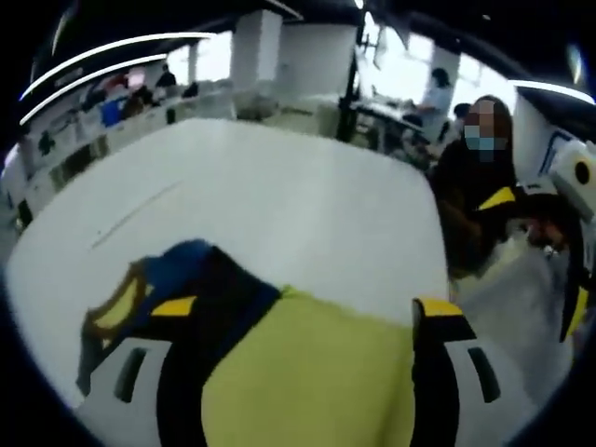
Q1. Give the range difference of the white table located at [280, 196] relative to the spot at pixel [387, 313]. No need to be exact. Reply in plain English.
A1. Subtracting the depth of the spot at pixel [387, 313] from that of the white table located at [280, 196] gives 16 centimetres.

Q2. The white table located at [280, 196] from the yellow-green sheet located at [308, 372], distance? No need to be exact. Reply in plain English.
A2. Between the white table located at [280, 196] and the yellow-green sheet located at [308, 372], the distance is 30 centimetres.

Q3. Seen from the camera, which is farther off, the blue garment located at [172, 270] or the yellow-green sheet located at [308, 372]? Reply in plain English.
A3. Of the two, the blue garment located at [172, 270] and the yellow-green sheet located at [308, 372], the farther is the blue garment.

